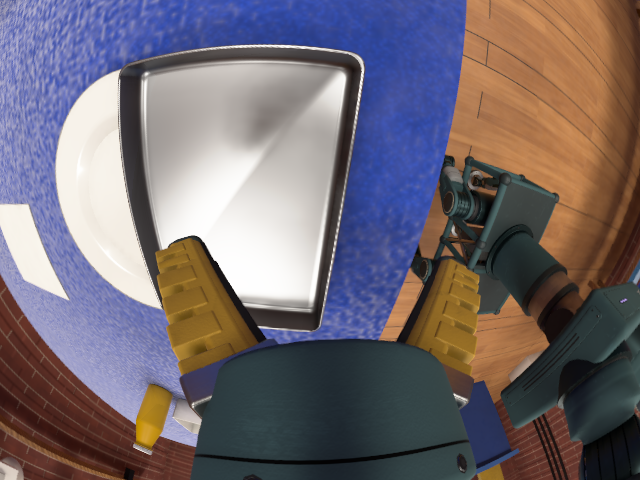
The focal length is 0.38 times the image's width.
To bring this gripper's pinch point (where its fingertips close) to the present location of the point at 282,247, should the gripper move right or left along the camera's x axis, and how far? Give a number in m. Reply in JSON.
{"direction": "left", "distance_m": 0.031}

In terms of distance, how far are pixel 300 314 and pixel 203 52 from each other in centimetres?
22.7

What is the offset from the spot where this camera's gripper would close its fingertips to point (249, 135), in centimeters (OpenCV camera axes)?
(-4.8, -8.6, 3.0)

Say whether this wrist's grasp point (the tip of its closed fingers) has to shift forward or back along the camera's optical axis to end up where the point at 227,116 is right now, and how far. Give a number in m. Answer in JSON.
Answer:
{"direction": "forward", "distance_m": 0.022}

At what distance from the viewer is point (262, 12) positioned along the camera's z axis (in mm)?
120

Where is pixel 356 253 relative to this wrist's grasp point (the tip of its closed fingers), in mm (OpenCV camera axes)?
(34, -3, 114)

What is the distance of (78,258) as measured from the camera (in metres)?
0.227

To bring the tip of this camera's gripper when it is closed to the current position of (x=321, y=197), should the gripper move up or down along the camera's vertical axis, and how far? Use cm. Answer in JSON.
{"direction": "up", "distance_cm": 4.7}

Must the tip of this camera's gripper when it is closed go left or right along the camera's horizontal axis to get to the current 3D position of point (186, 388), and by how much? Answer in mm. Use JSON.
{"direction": "left", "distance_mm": 32}

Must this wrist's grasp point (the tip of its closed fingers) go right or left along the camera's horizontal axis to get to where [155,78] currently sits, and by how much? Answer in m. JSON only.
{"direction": "left", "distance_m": 0.119}

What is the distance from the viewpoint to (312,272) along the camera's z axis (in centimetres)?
20.8

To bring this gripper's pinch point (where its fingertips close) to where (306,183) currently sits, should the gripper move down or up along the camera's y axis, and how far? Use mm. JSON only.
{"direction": "up", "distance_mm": 56}

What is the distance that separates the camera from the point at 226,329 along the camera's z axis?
6.2 cm

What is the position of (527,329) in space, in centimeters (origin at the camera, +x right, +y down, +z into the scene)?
(215.7, 93.0, 173.7)

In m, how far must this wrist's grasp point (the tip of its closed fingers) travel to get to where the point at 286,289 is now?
0.109

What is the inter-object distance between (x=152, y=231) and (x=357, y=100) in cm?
19.0

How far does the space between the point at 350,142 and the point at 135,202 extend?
16.3 cm

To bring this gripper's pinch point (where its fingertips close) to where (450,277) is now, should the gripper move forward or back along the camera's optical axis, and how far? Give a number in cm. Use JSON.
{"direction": "back", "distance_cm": 2.2}

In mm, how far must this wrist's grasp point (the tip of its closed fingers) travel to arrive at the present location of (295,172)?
79

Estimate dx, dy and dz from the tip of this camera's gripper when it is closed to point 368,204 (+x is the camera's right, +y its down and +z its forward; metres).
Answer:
(0.041, -0.047, 0.088)
